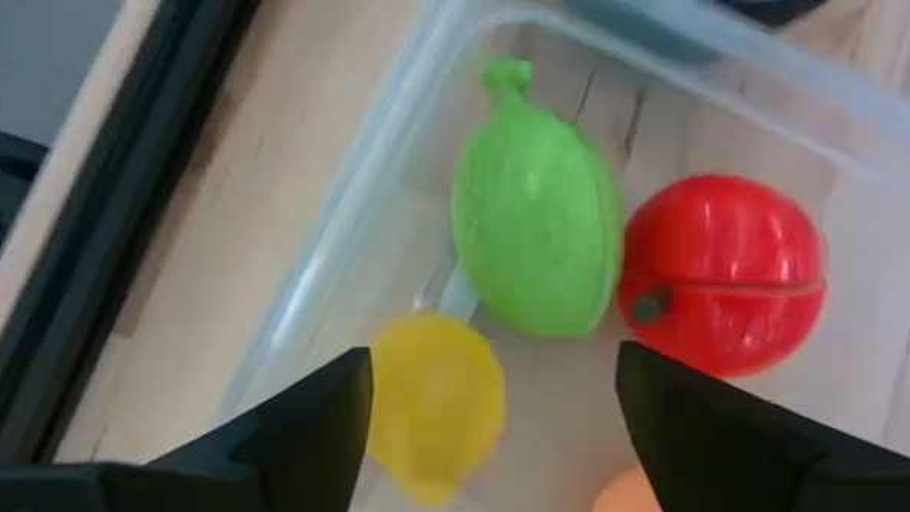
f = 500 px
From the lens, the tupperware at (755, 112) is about 189 millimetres away.
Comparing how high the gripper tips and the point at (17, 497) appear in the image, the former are higher.
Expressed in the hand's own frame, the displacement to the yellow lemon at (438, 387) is 12 millimetres to the left, 14 millimetres down and 14 millimetres forward.
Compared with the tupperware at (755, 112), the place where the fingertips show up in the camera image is lower.
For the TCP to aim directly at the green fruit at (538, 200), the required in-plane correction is 14 millimetres to the right and 31 millimetres up.
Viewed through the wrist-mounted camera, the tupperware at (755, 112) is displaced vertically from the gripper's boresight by 52 millimetres up.
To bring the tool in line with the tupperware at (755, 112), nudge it right.
